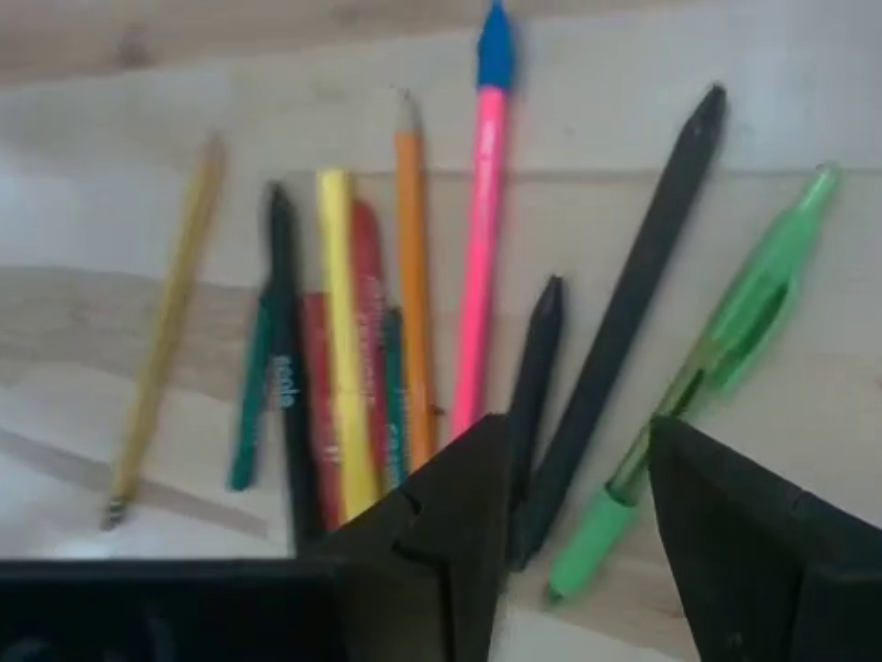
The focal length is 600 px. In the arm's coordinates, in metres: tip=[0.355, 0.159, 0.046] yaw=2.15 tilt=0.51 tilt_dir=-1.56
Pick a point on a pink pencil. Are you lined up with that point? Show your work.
Pink pencil: at (495, 46)
Where the gripper would land: (658, 384)
Gap right in the image ≈ -0.048 m
Gap up in the image ≈ 0.096 m
Image right, in the arm's axes = (cos(yaw), sin(yaw)) = (cos(2.15), sin(2.15)) = (-0.547, 0.837)
Image up, in the arm's axes = (-sin(yaw), cos(yaw)) = (-0.837, -0.547)
Move = gap right · image right + gap up · image up = -0.048 · (-0.547, 0.837) + 0.096 · (-0.837, -0.547) = (-0.054, -0.093) m
New position = tip + move = (0.355, 0.159) + (-0.054, -0.093) = (0.301, 0.066) m
Distance to move = √((-0.054)² + (-0.093)²) = 0.108 m
Lined up (within 0.02 m)? 0.108 ≥ 0.02, so no
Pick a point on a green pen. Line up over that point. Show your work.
Green pen: at (748, 319)
Where the gripper would land: (658, 384)
Gap right in the image ≈ 0.023 m
Gap up in the image ≈ 0.019 m
Image right, in the arm's axes = (cos(yaw), sin(yaw)) = (cos(2.15), sin(2.15)) = (-0.547, 0.837)
Image up, in the arm's axes = (-sin(yaw), cos(yaw)) = (-0.837, -0.547)
Move = gap right · image right + gap up · image up = 0.023 · (-0.547, 0.837) + 0.019 · (-0.837, -0.547) = (-0.028, 0.009) m
New position = tip + move = (0.355, 0.159) + (-0.028, 0.009) = (0.327, 0.168) m
Distance to move = √((-0.028)² + 0.009²) = 0.029 m
Already lined up (within 0.02 m)? 0.029 ≥ 0.02, so no
